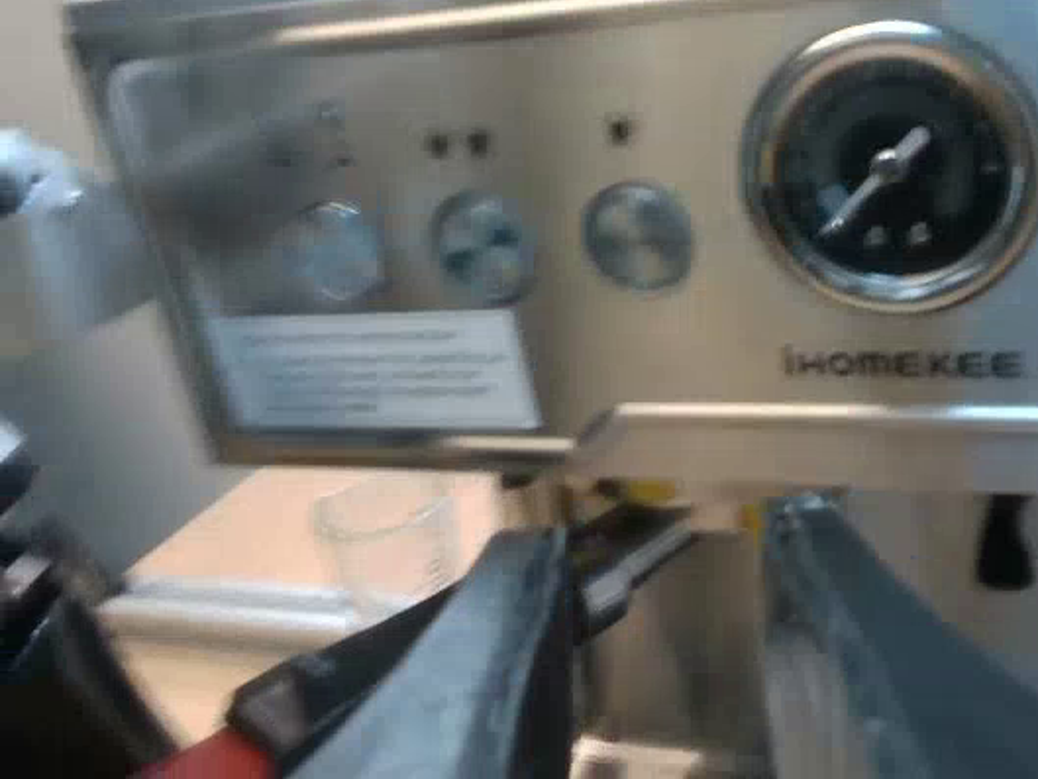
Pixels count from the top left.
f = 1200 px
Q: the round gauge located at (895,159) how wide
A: 4.8 centimeters
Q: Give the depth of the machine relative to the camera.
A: 20.4 centimeters
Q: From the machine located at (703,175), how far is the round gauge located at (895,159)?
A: 3.2 centimeters
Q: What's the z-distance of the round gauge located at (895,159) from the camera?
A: 19.4 centimeters
